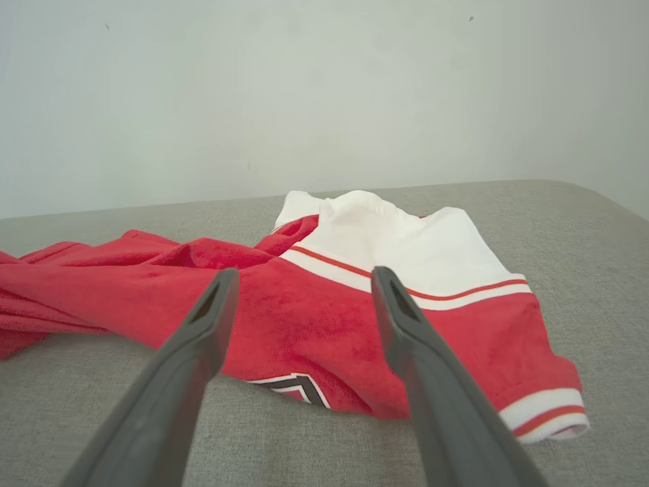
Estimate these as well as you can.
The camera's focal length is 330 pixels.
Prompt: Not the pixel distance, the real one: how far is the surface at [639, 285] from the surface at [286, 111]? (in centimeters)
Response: Just about 53.2 cm.

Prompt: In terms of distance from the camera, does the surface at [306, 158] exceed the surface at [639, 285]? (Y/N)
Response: Y

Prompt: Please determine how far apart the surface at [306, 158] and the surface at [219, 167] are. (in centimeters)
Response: Looks like 16.8 cm.

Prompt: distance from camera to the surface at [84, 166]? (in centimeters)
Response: Depth: 64.0 cm.

